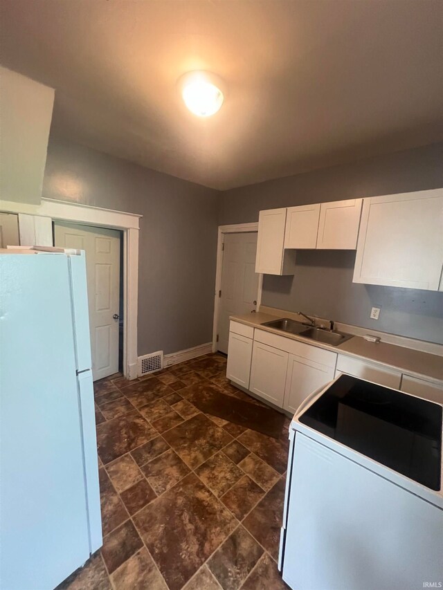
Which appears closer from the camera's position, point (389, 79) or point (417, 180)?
point (389, 79)

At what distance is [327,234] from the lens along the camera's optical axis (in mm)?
2328

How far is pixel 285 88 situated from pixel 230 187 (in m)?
2.14

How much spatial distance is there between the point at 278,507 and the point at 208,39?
9.04 feet

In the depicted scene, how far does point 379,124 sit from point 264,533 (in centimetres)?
289

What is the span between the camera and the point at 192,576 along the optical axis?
121 cm

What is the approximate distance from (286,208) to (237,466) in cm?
252

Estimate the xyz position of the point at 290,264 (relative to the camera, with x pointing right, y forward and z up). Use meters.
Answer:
(0.83, 2.85, 0.37)

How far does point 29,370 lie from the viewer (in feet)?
3.05

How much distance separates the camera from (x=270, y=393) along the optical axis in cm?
258

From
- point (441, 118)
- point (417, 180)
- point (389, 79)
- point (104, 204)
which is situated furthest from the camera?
point (104, 204)

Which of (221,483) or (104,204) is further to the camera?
(104,204)

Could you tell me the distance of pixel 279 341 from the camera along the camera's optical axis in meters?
2.46

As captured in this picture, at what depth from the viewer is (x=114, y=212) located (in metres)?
2.67

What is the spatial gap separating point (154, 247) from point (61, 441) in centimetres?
243

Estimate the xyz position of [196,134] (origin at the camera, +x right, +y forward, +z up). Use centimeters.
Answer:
(-22, 206, 141)

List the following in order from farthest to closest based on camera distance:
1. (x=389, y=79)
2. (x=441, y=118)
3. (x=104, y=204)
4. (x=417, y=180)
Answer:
(x=104, y=204)
(x=417, y=180)
(x=441, y=118)
(x=389, y=79)

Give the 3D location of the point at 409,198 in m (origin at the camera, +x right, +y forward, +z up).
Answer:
(1.47, 1.85, 0.75)

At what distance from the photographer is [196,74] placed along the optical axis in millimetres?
1376

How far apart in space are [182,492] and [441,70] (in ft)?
9.77

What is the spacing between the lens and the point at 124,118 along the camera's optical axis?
6.18 feet

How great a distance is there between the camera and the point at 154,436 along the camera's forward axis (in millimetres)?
2133

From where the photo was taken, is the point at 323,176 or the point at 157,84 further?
the point at 323,176
